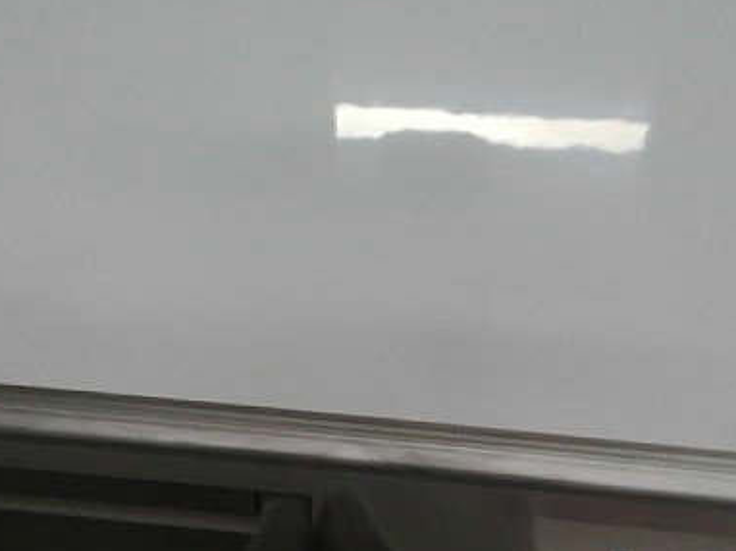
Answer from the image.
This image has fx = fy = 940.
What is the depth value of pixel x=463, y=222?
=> 34.2 centimetres
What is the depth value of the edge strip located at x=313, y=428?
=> 36.4 centimetres
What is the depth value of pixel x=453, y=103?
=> 33.5 centimetres
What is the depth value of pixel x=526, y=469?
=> 35.6 centimetres
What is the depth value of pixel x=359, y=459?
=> 36.3 centimetres
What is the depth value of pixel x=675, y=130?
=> 32.7 centimetres
